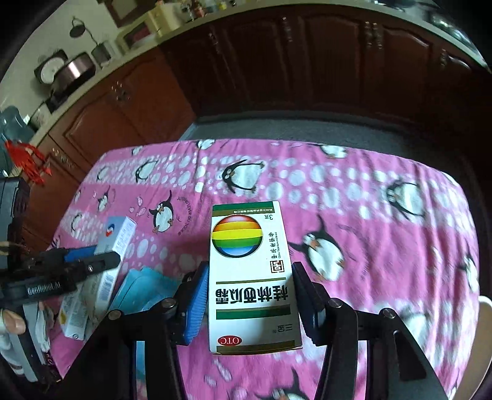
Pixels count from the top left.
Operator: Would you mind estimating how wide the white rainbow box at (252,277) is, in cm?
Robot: ~4.9 cm
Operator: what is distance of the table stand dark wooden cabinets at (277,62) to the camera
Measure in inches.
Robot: ~29.1 in
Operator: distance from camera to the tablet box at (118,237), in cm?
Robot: ~16.8 cm
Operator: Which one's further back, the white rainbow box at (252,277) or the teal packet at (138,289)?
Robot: The teal packet
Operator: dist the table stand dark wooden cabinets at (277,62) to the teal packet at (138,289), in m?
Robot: ~1.101 m
